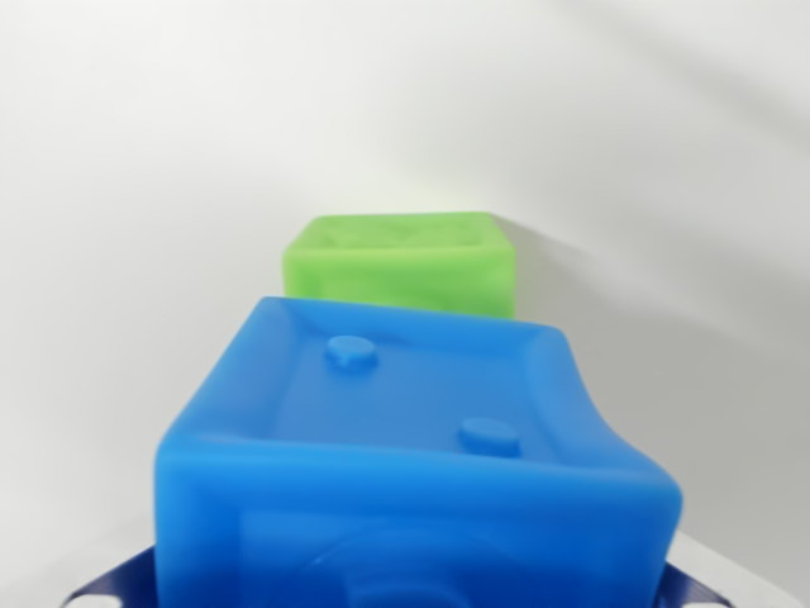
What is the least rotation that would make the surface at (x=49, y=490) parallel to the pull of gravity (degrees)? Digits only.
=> 90
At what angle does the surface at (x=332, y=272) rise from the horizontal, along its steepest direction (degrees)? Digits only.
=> 4
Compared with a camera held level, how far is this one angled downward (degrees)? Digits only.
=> 75
